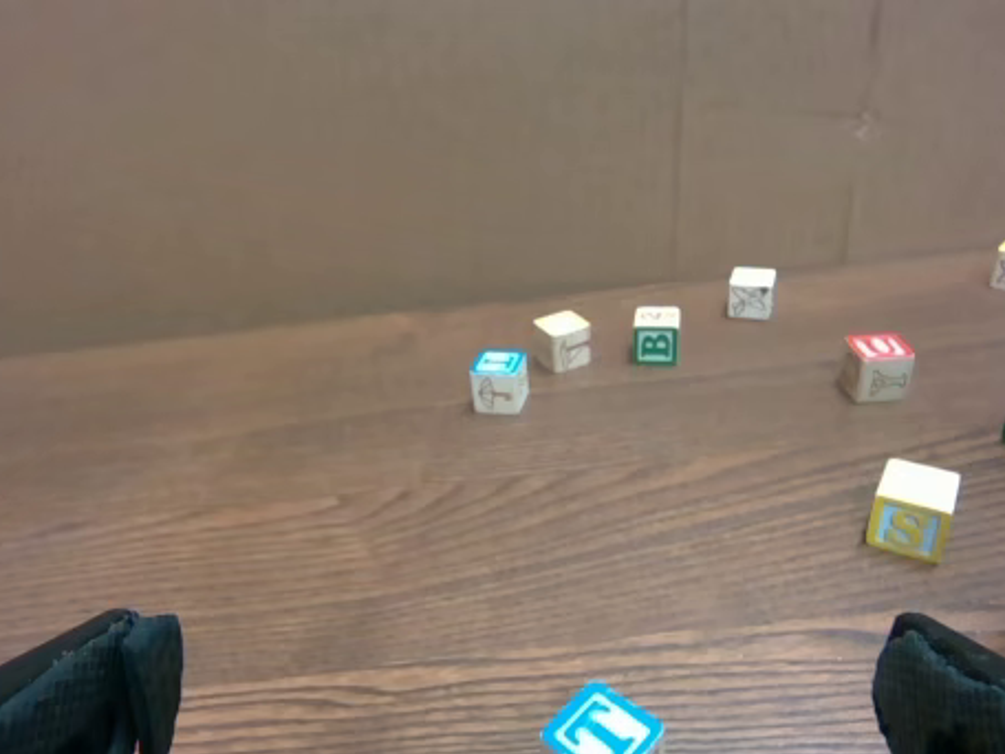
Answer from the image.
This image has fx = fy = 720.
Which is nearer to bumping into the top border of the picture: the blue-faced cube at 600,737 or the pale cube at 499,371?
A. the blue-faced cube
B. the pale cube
B
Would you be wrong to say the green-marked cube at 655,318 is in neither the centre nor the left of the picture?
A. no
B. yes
A
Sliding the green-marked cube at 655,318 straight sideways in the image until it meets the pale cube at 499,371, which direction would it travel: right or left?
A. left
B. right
A
